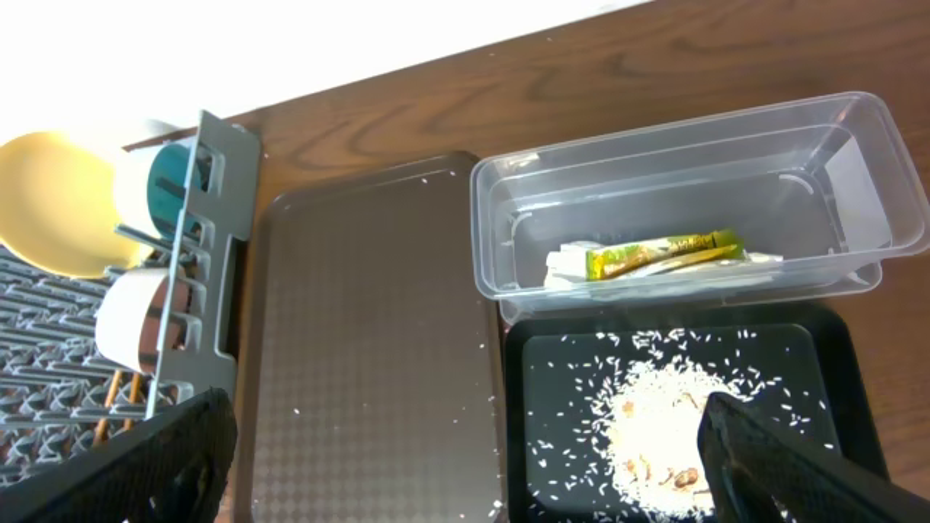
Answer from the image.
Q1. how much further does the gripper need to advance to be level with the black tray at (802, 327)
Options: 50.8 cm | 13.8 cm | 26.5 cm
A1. 26.5 cm

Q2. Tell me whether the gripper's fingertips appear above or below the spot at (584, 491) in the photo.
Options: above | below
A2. above

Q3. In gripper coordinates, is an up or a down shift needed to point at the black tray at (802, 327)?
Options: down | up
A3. down

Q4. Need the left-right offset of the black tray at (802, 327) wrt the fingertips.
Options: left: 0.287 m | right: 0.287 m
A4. right: 0.287 m

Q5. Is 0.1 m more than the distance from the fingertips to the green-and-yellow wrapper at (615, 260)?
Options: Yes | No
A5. No

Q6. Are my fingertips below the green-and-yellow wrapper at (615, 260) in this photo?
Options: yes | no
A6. yes

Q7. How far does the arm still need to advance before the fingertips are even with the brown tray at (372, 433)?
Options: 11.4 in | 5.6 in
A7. 11.4 in

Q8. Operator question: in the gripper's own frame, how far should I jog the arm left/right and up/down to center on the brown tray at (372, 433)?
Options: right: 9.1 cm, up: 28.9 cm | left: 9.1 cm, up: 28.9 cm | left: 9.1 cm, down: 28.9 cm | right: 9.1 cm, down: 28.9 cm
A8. left: 9.1 cm, down: 28.9 cm

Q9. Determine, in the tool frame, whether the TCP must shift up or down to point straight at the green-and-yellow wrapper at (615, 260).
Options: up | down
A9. down

